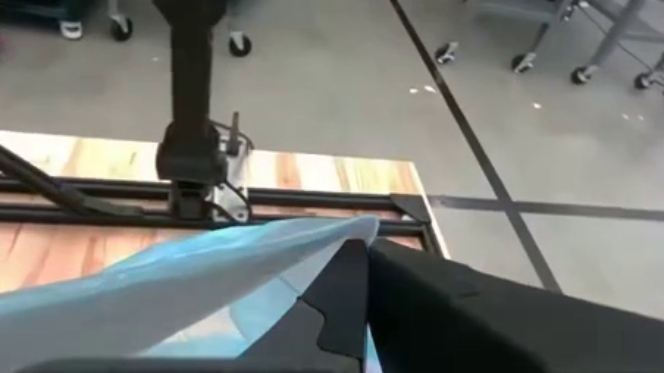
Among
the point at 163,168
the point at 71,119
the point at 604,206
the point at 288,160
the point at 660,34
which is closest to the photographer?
the point at 163,168

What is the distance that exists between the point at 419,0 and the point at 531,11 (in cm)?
101.6

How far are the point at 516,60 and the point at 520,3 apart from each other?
0.371 metres

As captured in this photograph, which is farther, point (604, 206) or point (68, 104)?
point (604, 206)

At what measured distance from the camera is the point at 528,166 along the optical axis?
7.892ft

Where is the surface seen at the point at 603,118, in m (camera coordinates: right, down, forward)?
(1.675, -0.424, 2.969)

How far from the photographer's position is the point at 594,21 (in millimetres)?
4177

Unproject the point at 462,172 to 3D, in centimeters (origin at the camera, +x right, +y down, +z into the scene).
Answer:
(60.8, -6.6, 225.3)

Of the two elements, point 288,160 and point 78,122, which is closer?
point 288,160

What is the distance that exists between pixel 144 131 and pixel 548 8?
2.618 meters

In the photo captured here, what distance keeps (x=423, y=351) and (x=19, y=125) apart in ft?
6.988

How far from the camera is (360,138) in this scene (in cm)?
226.5

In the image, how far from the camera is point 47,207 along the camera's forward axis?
2.107 ft

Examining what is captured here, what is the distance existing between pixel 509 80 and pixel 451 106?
0.660 meters

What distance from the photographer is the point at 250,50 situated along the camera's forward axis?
258.6cm

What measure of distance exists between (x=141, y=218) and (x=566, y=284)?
1722 millimetres

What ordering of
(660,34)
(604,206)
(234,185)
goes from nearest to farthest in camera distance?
(234,185)
(604,206)
(660,34)

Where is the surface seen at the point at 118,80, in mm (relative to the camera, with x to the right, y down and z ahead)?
(-976, -485, 2123)

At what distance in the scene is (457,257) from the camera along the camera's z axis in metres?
1.847

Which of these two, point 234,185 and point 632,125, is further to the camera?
point 632,125

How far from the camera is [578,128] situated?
2.809 meters

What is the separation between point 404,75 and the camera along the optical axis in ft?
9.193

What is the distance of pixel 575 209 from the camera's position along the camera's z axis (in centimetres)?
224.0
